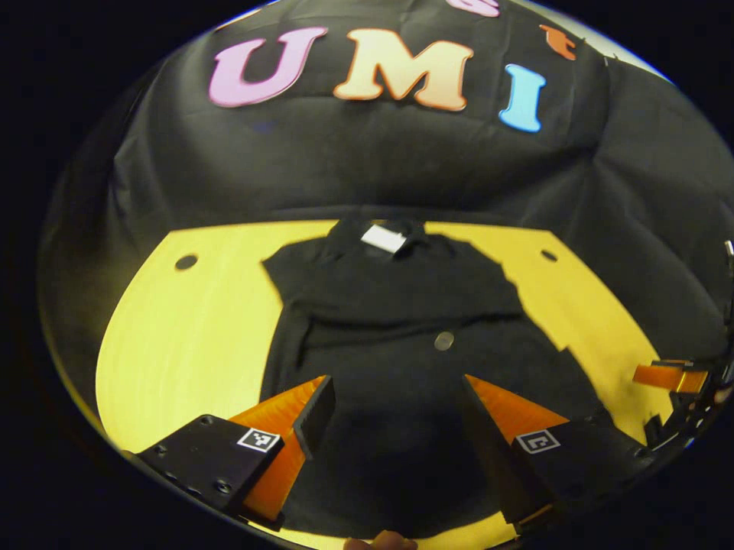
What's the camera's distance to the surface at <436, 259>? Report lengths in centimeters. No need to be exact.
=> Roughly 38 centimeters.
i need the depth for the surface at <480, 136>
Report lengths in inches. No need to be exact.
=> Roughly 21 inches.
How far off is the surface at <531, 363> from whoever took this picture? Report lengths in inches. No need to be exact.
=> Roughly 9 inches.
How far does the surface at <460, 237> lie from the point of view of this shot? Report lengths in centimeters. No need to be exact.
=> Roughly 48 centimeters.
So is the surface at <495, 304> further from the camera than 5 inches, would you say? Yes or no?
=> Yes.
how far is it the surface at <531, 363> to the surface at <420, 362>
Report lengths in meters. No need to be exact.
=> Roughly 0.14 meters.
